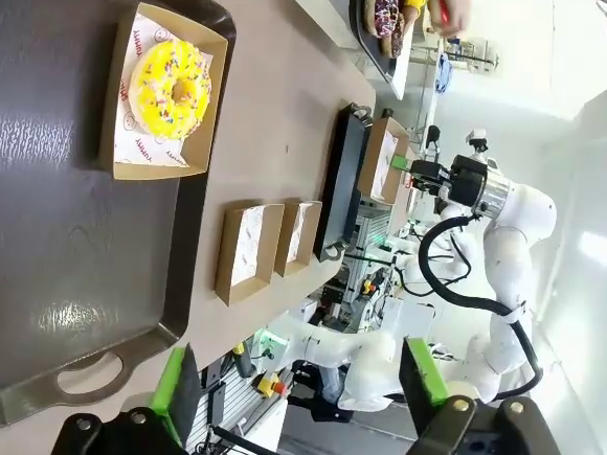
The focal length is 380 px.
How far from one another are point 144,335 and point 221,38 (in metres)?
0.33

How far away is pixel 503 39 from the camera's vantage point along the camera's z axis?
3.80m

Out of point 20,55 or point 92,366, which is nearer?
point 20,55

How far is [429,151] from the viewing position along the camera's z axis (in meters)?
3.97

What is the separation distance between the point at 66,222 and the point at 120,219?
64mm

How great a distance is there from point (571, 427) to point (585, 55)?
13.260 feet

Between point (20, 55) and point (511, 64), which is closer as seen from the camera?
point (20, 55)

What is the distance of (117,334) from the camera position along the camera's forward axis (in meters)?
0.36

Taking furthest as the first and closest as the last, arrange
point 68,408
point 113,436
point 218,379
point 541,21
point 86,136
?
1. point 541,21
2. point 218,379
3. point 68,408
4. point 86,136
5. point 113,436

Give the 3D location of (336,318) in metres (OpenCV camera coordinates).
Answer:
(0.271, 0.746, 3.041)

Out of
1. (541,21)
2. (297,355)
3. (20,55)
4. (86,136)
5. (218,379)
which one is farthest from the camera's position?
(541,21)

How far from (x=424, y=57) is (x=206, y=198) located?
13.763ft

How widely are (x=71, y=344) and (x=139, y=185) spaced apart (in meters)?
0.17

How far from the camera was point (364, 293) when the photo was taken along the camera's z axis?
2.74 m

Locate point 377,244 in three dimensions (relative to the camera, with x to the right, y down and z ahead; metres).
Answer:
(0.562, 0.127, 2.851)

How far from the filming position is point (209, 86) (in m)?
0.35

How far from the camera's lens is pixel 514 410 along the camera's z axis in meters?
0.09

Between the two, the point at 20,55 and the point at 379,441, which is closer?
the point at 20,55

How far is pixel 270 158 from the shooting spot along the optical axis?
59.2 centimetres

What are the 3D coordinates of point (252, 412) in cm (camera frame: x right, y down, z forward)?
(-17.6, 65.0, 121.4)

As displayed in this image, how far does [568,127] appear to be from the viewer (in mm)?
3787

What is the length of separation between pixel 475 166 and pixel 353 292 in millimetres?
2102

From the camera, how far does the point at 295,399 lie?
3.41m
